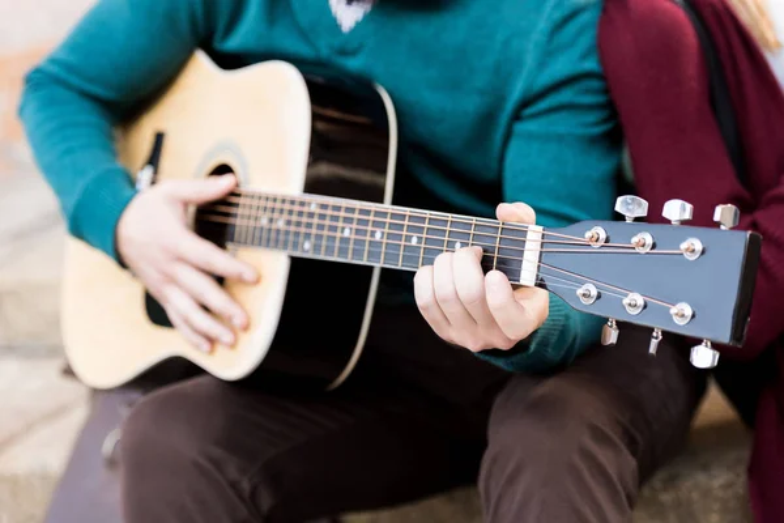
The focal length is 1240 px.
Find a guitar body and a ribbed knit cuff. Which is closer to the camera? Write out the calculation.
Guitar body: pixel (263, 157), depth ~ 116.7 cm
Ribbed knit cuff: pixel (540, 344), depth ~ 99.6 cm
Compare the depths: 99.6 < 116.7
Closer: ribbed knit cuff
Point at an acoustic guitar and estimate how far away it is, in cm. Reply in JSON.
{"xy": [359, 234], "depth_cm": 105.8}
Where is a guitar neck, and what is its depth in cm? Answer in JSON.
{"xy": [371, 233], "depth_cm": 104.5}
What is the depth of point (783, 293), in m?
1.030
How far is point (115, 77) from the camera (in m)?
1.310
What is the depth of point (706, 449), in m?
1.236
